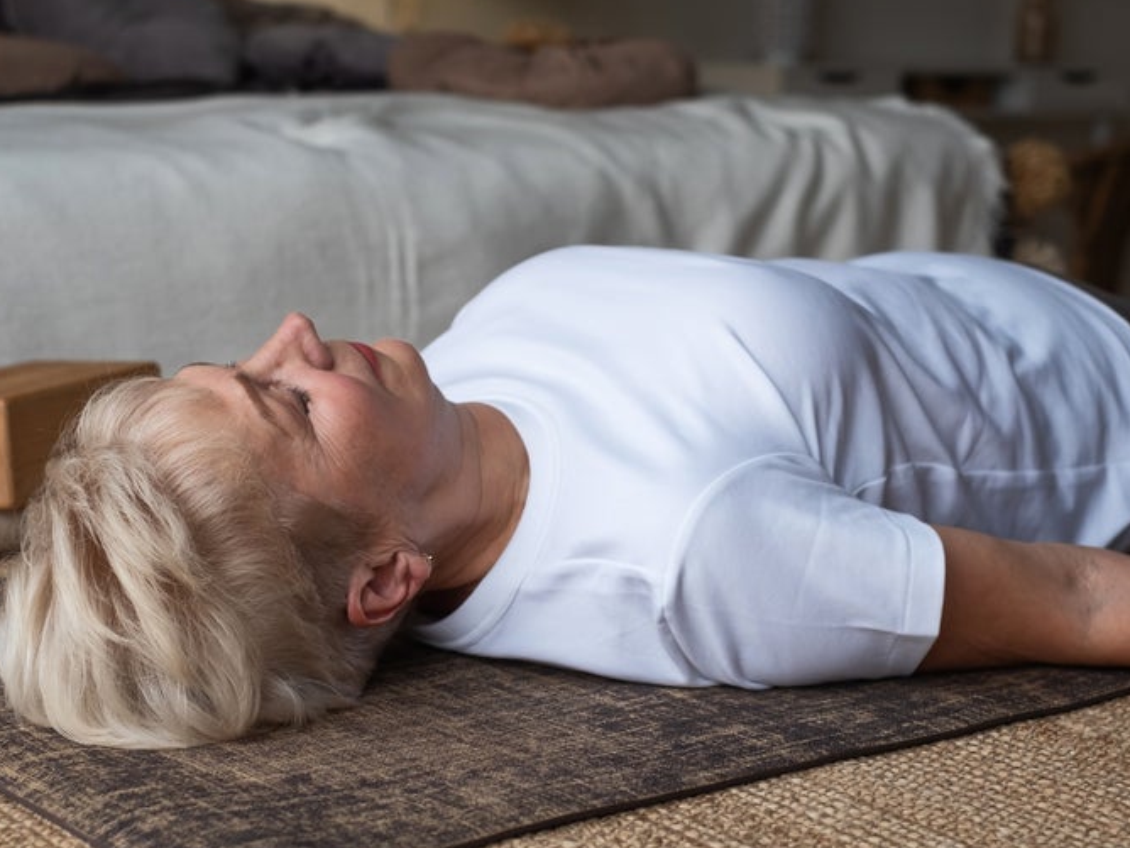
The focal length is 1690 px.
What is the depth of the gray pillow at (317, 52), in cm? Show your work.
Edge pixels: (242, 56), (389, 56)
True size ≈ 28.4 cm
Size in pixels = 389 − 242 = 147 px
Distance = focal length × true size ÷ size in pixels = 1690 × 28.4 ÷ 147 = 326.5 cm
